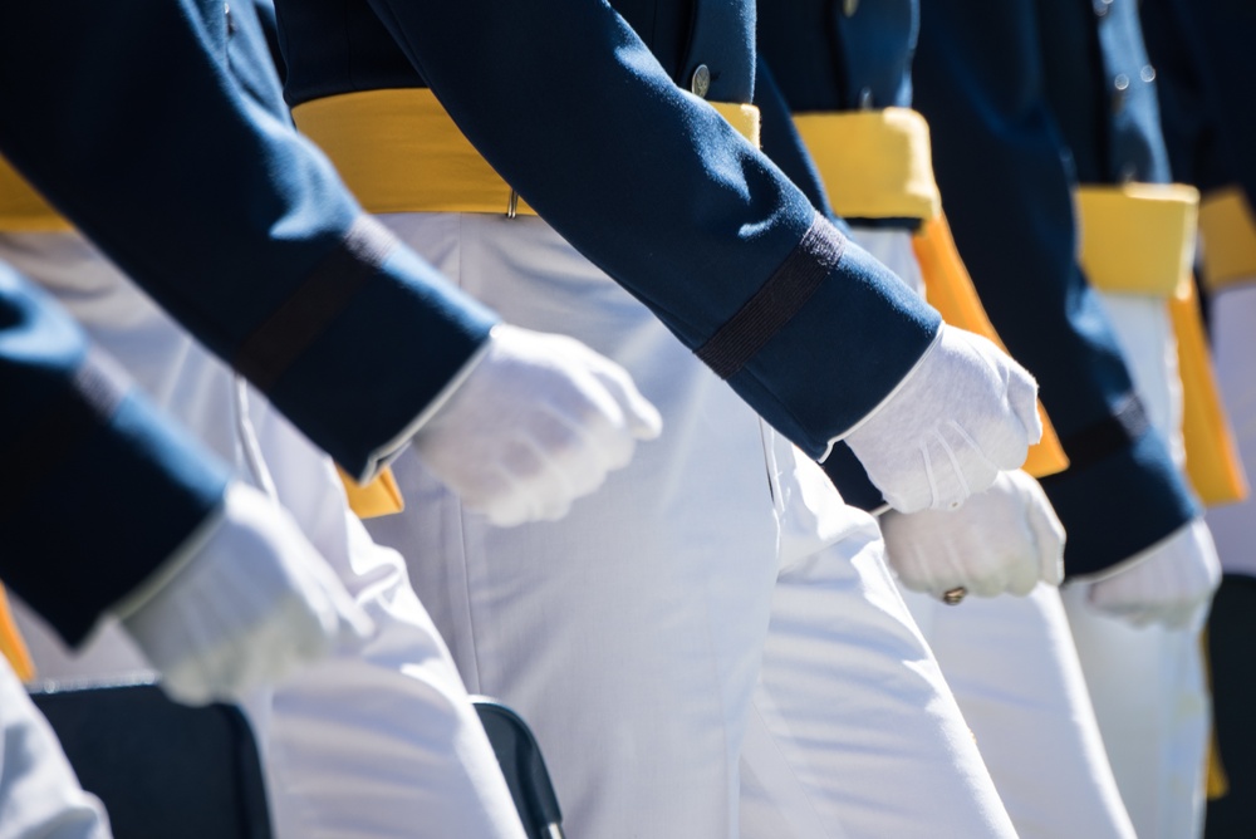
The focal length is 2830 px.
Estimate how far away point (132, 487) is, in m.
1.331
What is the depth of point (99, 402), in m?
1.338
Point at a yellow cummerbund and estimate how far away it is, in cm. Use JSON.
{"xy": [425, 152], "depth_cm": 182.1}
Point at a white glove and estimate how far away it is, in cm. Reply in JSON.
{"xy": [241, 604], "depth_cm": 132.0}
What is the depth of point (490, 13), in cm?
166.7
